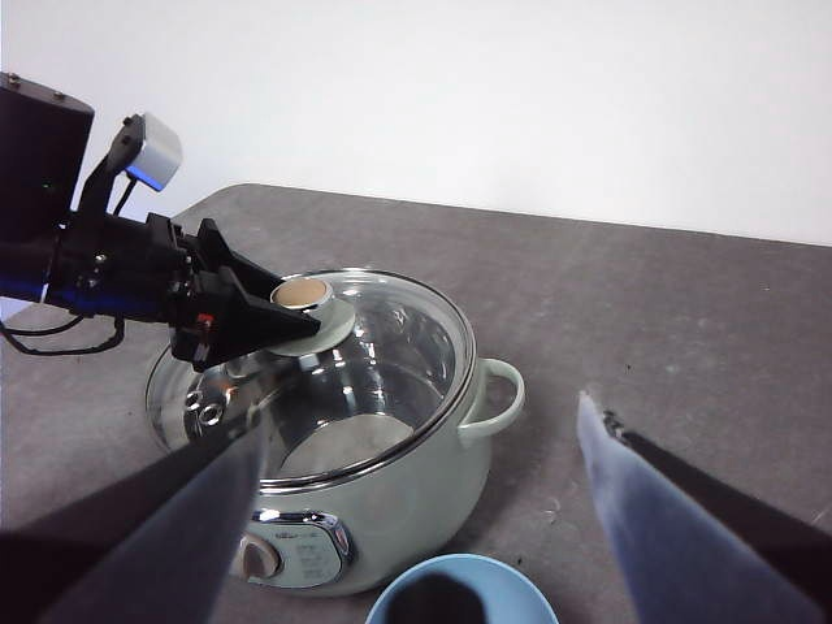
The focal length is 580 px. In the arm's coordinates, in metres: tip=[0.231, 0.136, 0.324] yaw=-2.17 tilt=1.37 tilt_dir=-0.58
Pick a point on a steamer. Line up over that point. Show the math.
Steamer: at (390, 506)
Going straight down, the gripper lands: below the image
Offset right in the image ≈ -0.036 m
Offset up in the image ≈ 0.140 m
Image right, in the arm's axes = (cos(yaw), sin(yaw)) = (cos(-2.17), sin(-2.17)) = (-0.564, -0.826)
Image up, in the arm's axes = (-sin(yaw), cos(yaw)) = (0.826, -0.564)
Move = offset right · image right + offset up · image up = -0.036 · (-0.564, -0.826) + 0.140 · (0.826, -0.564) = (0.136, -0.049) m
New position = tip + move = (0.231, 0.136) + (0.136, -0.049) = (0.367, 0.087) m
Distance to move = √(0.136² + (-0.049)²) = 0.145 m
Lined up before the move (within 0.02 m)? 0.145 ≥ 0.02, so no
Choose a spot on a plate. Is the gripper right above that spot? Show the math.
Plate: at (455, 593)
Going straight down, the gripper lands: below the image
Offset right in the image ≈ -0.001 m
Offset up in the image ≈ 0.125 m
Image right, in the arm's axes = (cos(yaw), sin(yaw)) = (cos(-2.17), sin(-2.17)) = (-0.564, -0.826)
Image up, in the arm's axes = (-sin(yaw), cos(yaw)) = (0.826, -0.564)
Move = offset right · image right + offset up · image up = -0.001 · (-0.564, -0.826) + 0.125 · (0.826, -0.564) = (0.104, -0.070) m
New position = tip + move = (0.231, 0.136) + (0.104, -0.070) = (0.335, 0.066) m
Distance to move = √(0.104² + (-0.070)²) = 0.125 m
Lined up (within 0.02 m)? 0.125 ≥ 0.02, so no
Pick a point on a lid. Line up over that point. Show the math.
Lid: at (376, 352)
Going straight down, the gripper lands: below the image
Offset right in the image ≈ -0.058 m
Offset up in the image ≈ 0.309 m
Image right, in the arm's axes = (cos(yaw), sin(yaw)) = (cos(-2.17), sin(-2.17)) = (-0.564, -0.826)
Image up, in the arm's axes = (-sin(yaw), cos(yaw)) = (0.826, -0.564)
Move = offset right · image right + offset up · image up = -0.058 · (-0.564, -0.826) + 0.309 · (0.826, -0.564) = (0.288, -0.126) m
New position = tip + move = (0.231, 0.136) + (0.288, -0.126) = (0.519, 0.010) m
Distance to move = √(0.288² + (-0.126)²) = 0.314 m
Lined up before the move (within 0.02 m)? 0.314 ≥ 0.02, so no
